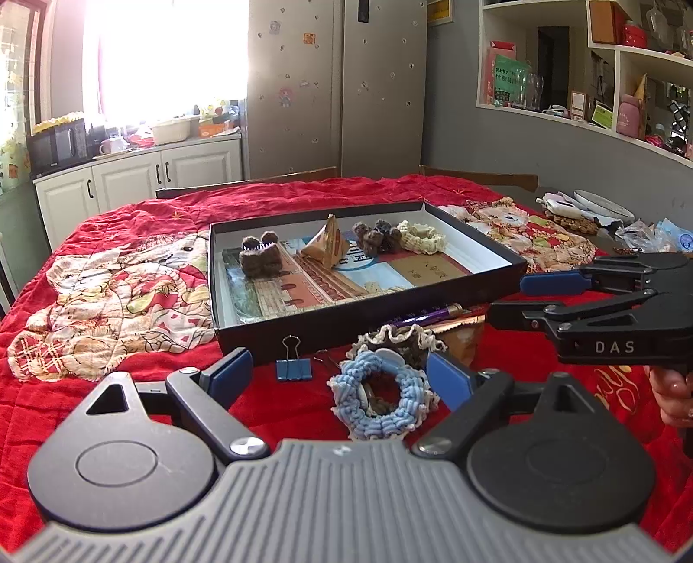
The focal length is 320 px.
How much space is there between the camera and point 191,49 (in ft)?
5.144

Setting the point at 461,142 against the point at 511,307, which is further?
the point at 461,142

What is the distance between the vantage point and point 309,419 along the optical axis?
0.649ft

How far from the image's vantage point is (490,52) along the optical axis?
42.75 inches

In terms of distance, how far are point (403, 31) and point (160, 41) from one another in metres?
1.573

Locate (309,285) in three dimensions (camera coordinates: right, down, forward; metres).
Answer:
(-0.035, 0.010, 0.328)

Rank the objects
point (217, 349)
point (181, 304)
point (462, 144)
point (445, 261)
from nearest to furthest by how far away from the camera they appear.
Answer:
point (217, 349) → point (181, 304) → point (445, 261) → point (462, 144)

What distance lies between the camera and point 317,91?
1303 mm

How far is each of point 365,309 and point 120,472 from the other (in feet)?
0.708

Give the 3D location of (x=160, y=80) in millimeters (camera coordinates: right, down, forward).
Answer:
(-1221, -1301, 1602)

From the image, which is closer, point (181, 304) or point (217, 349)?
point (217, 349)

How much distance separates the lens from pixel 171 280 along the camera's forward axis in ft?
1.104

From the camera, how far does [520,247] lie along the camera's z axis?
0.443m

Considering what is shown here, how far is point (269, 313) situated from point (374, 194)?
425mm

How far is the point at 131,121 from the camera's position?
1.600 meters

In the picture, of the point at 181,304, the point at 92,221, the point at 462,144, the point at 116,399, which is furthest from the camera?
the point at 462,144

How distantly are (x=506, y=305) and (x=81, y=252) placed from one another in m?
0.564

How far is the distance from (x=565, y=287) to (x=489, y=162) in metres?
1.299

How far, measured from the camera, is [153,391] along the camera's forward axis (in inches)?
3.34

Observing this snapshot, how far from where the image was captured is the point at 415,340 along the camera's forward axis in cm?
21.1

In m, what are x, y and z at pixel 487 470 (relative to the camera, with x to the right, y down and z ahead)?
(0.028, 0.037, 0.049)

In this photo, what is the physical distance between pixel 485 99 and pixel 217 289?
4.690 feet
